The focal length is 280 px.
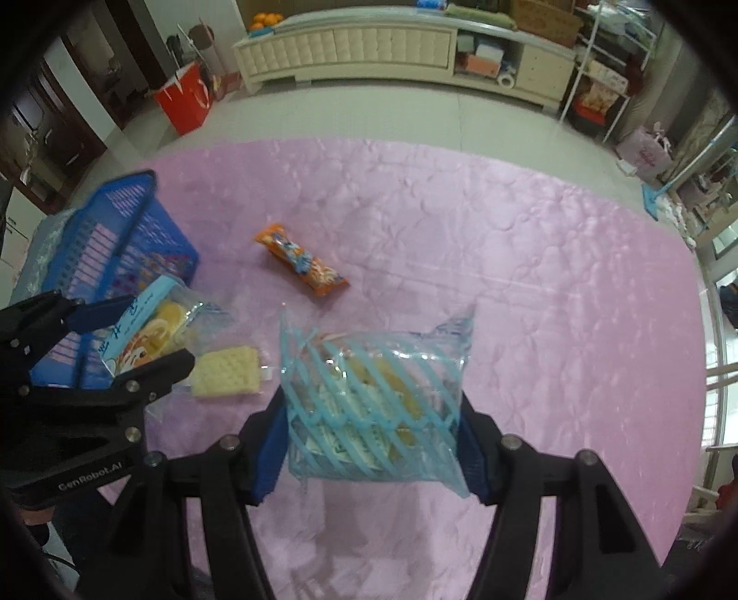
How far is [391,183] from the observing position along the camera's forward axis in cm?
30.6

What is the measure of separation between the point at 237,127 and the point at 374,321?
1.424 metres

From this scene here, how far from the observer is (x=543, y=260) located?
0.261 metres

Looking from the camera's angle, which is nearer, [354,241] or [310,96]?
[354,241]

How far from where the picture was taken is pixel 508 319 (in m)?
0.246

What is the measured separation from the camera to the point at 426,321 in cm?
25.3

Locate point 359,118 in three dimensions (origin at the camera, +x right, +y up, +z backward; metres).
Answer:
(-0.045, 0.836, -0.999)

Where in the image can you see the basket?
(106, 231)

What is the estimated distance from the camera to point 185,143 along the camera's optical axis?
1.118 m

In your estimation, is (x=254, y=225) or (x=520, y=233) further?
(x=254, y=225)

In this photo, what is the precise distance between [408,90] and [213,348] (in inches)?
56.03

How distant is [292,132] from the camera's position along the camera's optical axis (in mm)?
1008

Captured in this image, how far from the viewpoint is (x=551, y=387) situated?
22.1 centimetres

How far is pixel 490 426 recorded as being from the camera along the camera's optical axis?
0.275 feet

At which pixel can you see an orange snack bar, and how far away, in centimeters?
(302, 266), 24.9 centimeters

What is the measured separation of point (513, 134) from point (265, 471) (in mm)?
1362

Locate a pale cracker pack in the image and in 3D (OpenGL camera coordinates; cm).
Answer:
(226,372), at (-13.1, -5.3, -23.2)

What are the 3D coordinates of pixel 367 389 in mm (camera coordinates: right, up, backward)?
(-1, -26, -95)

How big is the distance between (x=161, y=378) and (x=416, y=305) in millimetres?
213

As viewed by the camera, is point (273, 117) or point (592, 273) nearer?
point (592, 273)
